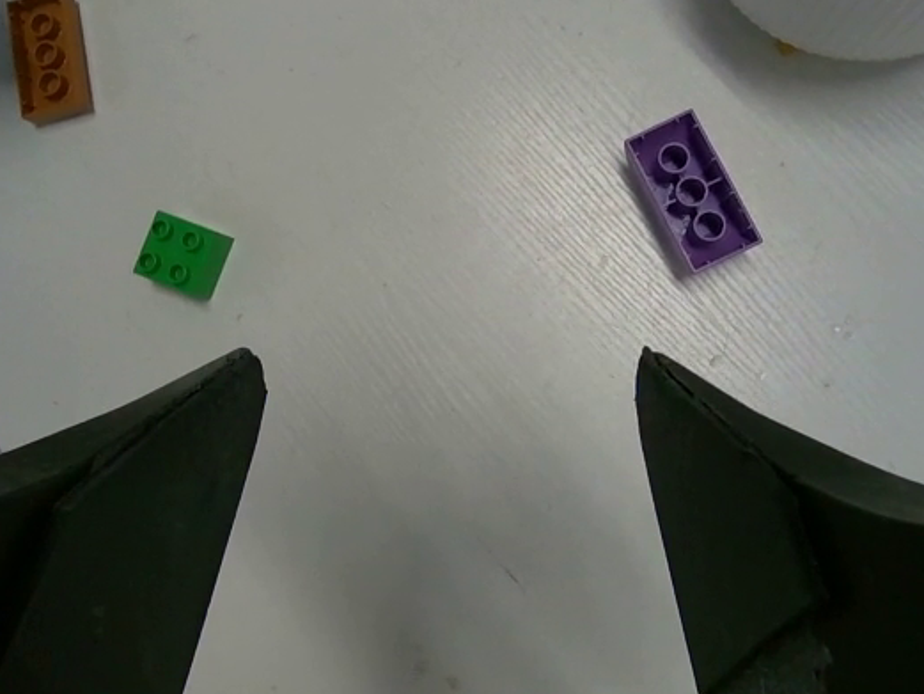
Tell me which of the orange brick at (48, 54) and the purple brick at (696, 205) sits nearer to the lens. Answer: purple brick
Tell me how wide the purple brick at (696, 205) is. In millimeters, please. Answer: 34
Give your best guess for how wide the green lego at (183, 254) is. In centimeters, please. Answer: 3.6
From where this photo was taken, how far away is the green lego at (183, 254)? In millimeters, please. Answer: 319
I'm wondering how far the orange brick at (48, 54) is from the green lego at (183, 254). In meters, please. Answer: 0.137
